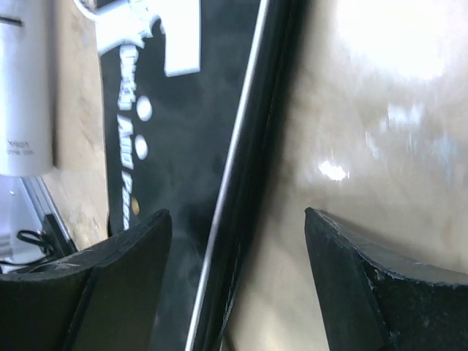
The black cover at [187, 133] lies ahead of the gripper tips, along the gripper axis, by 39 millimeters.
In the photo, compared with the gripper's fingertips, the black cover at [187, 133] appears higher.
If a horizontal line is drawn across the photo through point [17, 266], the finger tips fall above it.
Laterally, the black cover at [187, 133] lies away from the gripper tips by 27 millimeters left.
